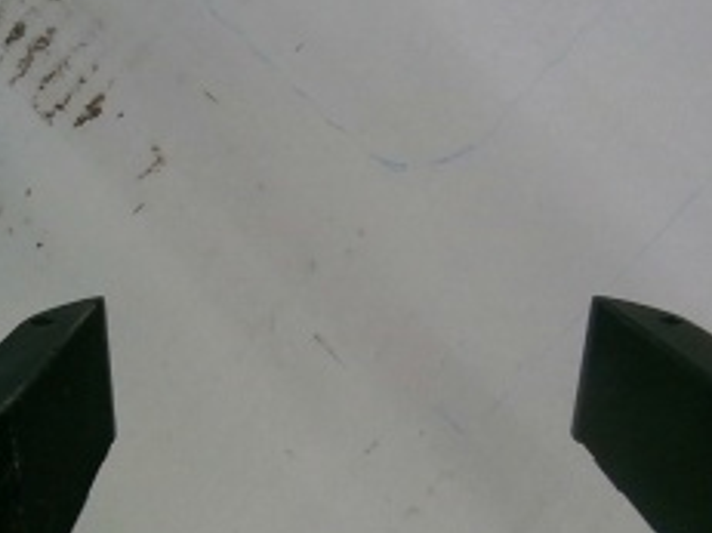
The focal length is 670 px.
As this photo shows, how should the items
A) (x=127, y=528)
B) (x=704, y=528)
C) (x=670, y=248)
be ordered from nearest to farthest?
1. (x=704, y=528)
2. (x=127, y=528)
3. (x=670, y=248)

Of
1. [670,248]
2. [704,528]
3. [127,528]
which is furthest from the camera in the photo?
[670,248]

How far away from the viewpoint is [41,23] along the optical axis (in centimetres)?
25.8

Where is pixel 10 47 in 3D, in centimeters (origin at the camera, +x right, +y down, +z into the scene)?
(-13.7, -8.7, 25.6)

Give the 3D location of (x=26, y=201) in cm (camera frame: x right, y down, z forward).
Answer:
(-12.8, -2.5, 25.0)

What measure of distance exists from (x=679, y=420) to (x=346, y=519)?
0.178 m

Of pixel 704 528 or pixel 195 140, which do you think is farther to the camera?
pixel 195 140

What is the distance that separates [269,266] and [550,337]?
107 mm

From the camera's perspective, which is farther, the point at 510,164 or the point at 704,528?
the point at 510,164

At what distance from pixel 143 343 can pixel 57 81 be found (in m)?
0.109

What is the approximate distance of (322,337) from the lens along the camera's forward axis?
0.818 ft

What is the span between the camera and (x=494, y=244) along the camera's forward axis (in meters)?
0.257

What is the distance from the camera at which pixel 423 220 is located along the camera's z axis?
0.256 m

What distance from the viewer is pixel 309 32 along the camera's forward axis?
263 millimetres

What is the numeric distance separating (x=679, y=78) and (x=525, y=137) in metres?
0.061

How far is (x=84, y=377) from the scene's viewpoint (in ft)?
0.294

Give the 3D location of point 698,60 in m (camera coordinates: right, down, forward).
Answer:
(0.127, -0.077, 0.269)

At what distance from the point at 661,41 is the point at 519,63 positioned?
0.175 ft

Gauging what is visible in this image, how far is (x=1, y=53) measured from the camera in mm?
256

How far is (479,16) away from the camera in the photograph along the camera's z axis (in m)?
0.267

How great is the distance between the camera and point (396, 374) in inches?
9.81

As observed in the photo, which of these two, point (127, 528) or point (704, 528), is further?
point (127, 528)
